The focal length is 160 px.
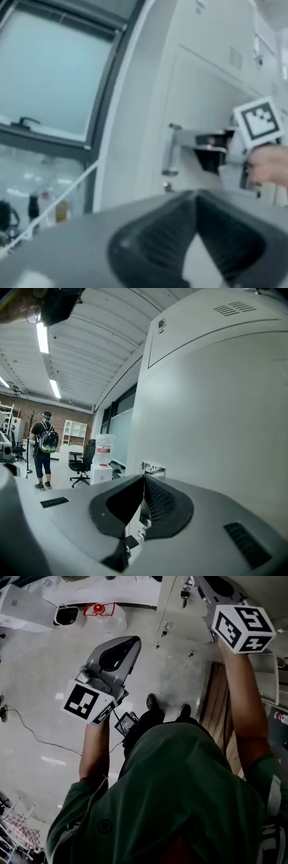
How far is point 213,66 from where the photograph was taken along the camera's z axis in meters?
0.327

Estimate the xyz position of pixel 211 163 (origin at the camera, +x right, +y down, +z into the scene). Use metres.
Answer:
(0.131, 0.043, 0.294)

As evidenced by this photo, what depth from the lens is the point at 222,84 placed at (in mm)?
342

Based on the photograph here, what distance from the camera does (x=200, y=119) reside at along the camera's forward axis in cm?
32.6

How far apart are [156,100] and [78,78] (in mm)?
810

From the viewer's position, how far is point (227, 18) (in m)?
0.336

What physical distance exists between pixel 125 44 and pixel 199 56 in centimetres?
70.3

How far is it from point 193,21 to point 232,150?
0.327 metres

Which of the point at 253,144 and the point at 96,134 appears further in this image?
the point at 96,134

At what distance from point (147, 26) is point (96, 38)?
59.0cm

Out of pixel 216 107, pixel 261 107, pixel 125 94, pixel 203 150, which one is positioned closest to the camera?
pixel 261 107

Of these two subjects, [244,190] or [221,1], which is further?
[221,1]

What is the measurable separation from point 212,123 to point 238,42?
11.87 inches

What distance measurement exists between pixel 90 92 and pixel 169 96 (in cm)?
77.5

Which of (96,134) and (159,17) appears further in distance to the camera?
(96,134)

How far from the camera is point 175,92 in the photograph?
0.980 feet

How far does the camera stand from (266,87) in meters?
0.429

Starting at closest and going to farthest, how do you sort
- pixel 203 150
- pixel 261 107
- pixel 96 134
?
pixel 261 107, pixel 203 150, pixel 96 134

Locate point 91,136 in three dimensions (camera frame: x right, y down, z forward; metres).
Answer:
(-0.295, -0.036, 0.904)

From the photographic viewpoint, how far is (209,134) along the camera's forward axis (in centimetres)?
24.8

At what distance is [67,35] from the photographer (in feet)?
2.772

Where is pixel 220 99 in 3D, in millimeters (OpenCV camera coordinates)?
(187, -109, 343)

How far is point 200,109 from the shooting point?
32.4cm
